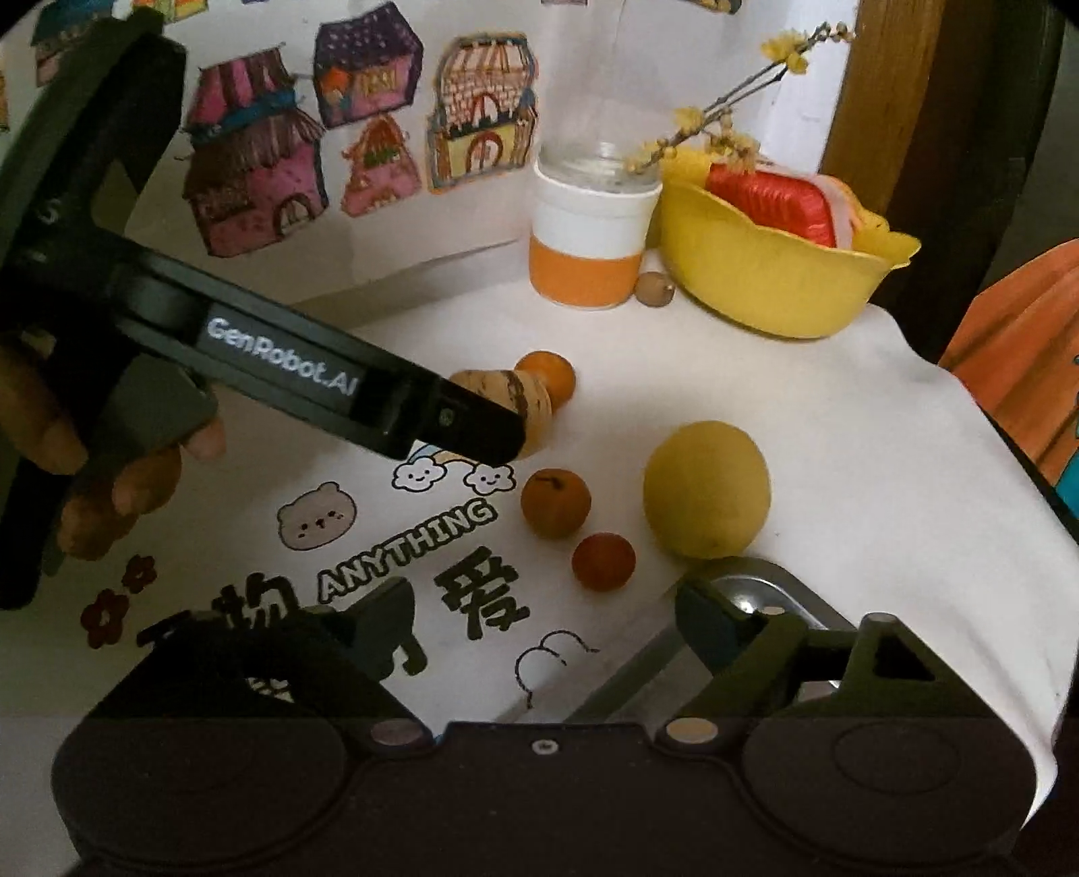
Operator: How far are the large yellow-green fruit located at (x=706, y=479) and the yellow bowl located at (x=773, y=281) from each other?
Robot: approximately 0.171 m
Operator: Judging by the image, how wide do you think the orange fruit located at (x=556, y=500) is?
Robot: approximately 0.029 m
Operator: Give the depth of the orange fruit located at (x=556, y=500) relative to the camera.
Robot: approximately 0.206 m
